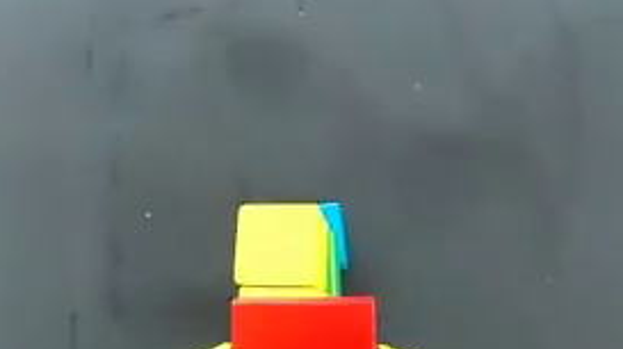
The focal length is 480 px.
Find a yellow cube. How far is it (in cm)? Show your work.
Location: (284, 240)
Edge pixels: (236, 248), (329, 248)
Span in pixels = 329 − 236 = 93 px
Real span ≈ 3.5 cm
Depth = focal length × real span ÷ span in pixels = 480 × 3.5 ÷ 93 = 18.1 cm
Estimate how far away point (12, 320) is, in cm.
27.2
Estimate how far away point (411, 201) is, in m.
0.263
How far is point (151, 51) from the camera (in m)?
0.325
